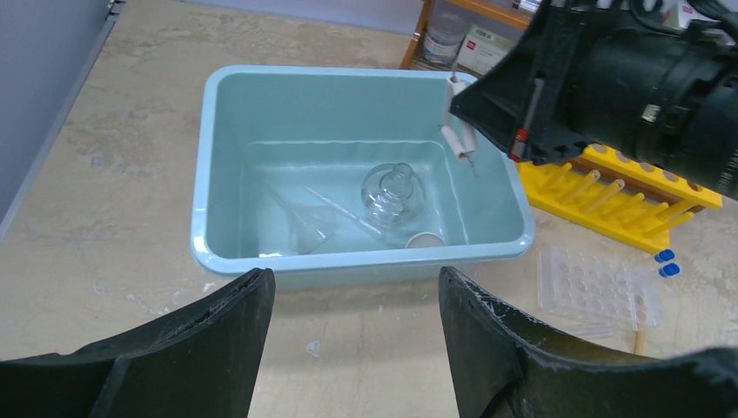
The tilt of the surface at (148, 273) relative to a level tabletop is 0 deg.
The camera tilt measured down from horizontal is 61 deg.
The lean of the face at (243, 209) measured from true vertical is 10 deg.
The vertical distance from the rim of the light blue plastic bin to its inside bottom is 14.2 centimetres.
